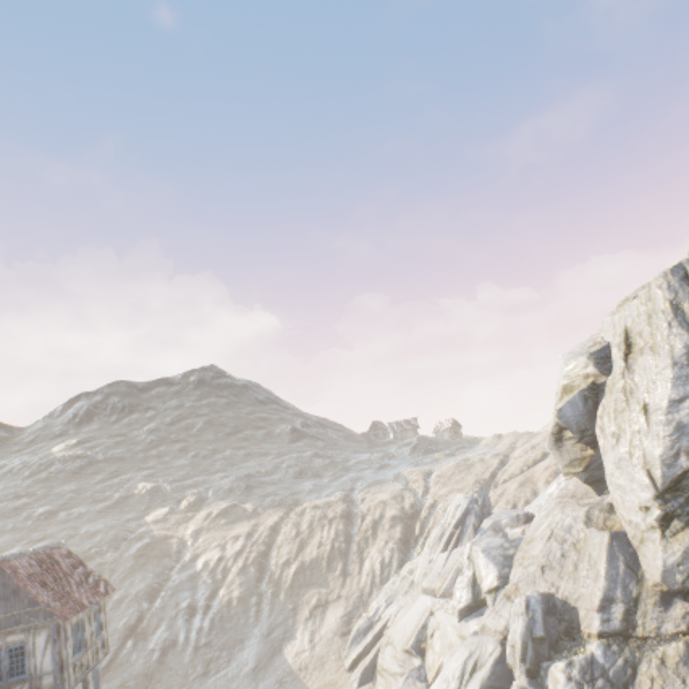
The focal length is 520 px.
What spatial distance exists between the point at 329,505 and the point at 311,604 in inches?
702

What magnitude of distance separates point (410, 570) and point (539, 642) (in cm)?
2093

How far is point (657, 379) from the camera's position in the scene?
22231mm

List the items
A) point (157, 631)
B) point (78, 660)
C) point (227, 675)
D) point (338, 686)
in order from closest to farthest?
1. point (78, 660)
2. point (338, 686)
3. point (227, 675)
4. point (157, 631)

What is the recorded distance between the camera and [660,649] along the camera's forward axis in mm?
20913

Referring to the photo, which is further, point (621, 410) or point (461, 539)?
point (461, 539)

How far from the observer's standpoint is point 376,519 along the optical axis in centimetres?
5750

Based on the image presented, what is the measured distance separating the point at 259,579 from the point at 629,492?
133 ft

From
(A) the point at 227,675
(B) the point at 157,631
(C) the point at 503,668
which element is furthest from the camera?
(B) the point at 157,631

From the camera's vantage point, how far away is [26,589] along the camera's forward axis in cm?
2217

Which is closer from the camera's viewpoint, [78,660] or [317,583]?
[78,660]

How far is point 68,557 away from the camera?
28.4 meters

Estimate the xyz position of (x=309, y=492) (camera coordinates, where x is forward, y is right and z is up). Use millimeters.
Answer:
(75176, -4806, -22100)

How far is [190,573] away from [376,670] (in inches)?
1051

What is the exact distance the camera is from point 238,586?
5138cm

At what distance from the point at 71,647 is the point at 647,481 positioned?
26557mm

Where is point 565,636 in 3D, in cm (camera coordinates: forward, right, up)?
(2481, 1141, -1511)

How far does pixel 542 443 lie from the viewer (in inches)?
2537

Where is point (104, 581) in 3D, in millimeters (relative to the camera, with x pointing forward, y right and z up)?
(28825, -13122, -13241)

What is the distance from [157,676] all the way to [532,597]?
32.4 metres

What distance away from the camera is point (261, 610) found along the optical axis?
4808 cm

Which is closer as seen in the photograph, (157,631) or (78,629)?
(78,629)

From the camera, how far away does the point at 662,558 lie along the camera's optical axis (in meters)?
21.0
